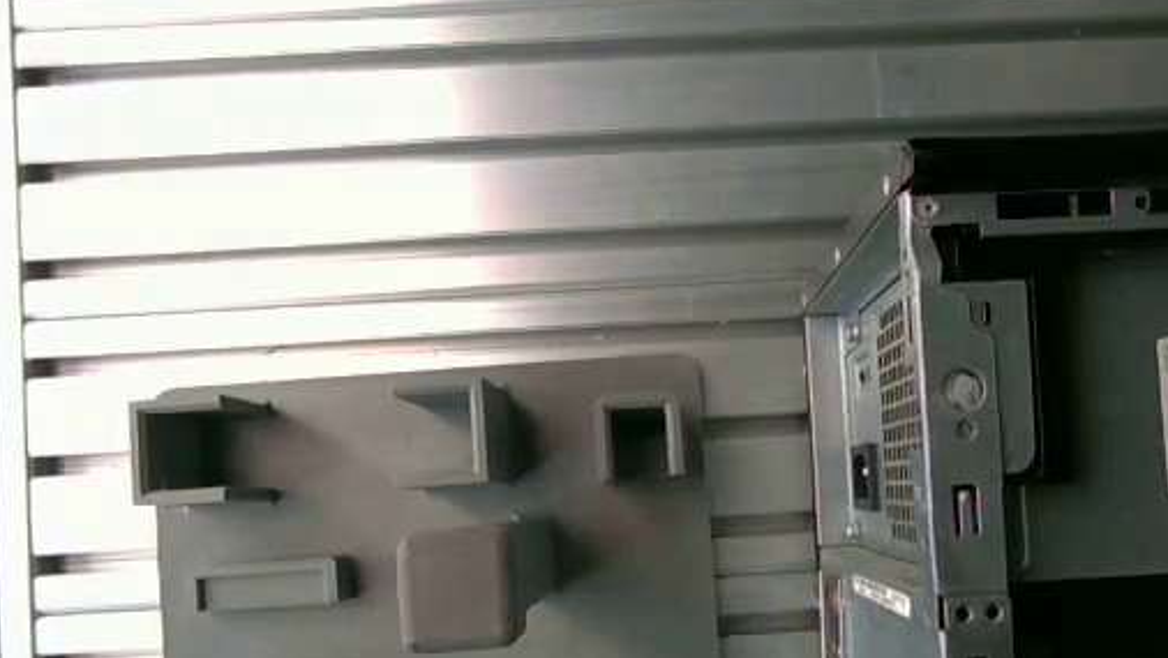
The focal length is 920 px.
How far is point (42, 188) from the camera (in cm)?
37.1
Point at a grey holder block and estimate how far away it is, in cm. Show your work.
Location: (469, 582)
Endpoints: (472, 527), (481, 647)
Span in pixels = sqrt((481 - 472)^2 + (647 - 527)^2) = 120 px
Actual span: about 2.9 cm
Depth = focal length * actual span / span in pixels = 920 * 2.9 / 120 = 22.2 cm
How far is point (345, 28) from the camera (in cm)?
37.4
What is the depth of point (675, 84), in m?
0.38
